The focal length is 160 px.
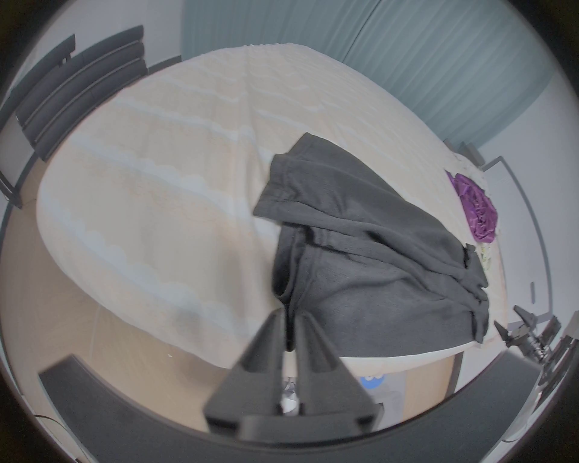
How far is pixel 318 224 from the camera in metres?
0.119

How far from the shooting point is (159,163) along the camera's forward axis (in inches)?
4.16

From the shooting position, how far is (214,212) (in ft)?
0.357

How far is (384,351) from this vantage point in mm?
112

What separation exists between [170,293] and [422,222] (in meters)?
0.282

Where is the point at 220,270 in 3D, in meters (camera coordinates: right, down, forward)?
(-0.045, 0.026, 0.097)

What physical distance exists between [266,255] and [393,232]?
0.124 m

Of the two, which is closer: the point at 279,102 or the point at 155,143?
the point at 155,143

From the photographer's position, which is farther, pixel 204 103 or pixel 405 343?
pixel 204 103

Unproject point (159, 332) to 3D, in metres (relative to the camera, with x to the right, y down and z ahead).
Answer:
(-0.084, 0.065, 0.072)

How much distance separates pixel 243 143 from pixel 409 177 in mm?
296

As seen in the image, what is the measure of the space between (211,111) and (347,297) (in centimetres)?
24.3

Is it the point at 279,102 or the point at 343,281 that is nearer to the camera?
the point at 343,281

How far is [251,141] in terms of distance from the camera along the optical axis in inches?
5.74

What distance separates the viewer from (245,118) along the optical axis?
158 mm

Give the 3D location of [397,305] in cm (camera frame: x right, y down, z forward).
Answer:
(10.5, 7.1, 12.4)

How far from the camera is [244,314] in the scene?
0.306ft

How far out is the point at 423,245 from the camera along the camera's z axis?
161 mm

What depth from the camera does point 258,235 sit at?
0.114 m

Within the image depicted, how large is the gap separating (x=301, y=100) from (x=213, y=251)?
27.6 centimetres

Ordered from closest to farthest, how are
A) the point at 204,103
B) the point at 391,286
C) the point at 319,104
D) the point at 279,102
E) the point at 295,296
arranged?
the point at 295,296
the point at 391,286
the point at 204,103
the point at 279,102
the point at 319,104

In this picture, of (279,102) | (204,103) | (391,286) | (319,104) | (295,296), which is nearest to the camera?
(295,296)
